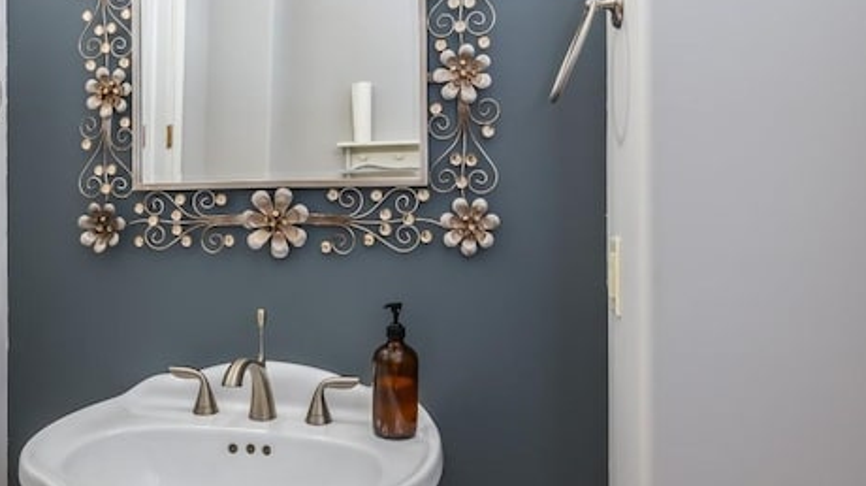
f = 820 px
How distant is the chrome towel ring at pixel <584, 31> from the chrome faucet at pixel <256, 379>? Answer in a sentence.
The 3D distance between the chrome faucet at pixel <256, 379> and the chrome towel ring at pixel <584, 31> comes to 0.71 m.

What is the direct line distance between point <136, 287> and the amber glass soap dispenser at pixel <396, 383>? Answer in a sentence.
distance from point <136, 287> to the amber glass soap dispenser at pixel <396, 383> is roughly 0.49 m

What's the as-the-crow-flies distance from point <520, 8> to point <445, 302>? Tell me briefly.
Straight-line distance, point <520, 8> to point <445, 302>: 0.47 m.

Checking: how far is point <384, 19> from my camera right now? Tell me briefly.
Point <384, 19> is at a depth of 1.31 m.

